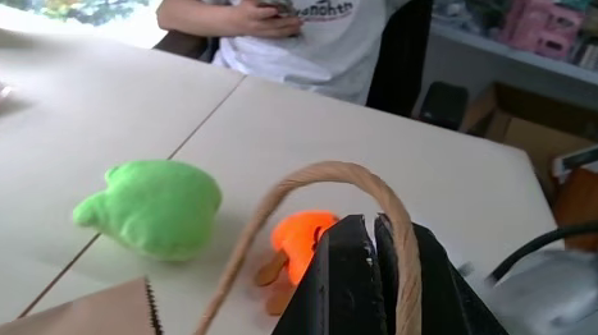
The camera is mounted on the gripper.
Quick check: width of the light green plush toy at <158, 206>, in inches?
3.0 inches

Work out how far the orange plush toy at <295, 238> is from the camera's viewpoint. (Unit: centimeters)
34.2 centimeters

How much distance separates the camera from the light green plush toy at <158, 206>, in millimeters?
323 millimeters

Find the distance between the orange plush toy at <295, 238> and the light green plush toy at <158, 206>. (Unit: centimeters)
9.1 centimeters

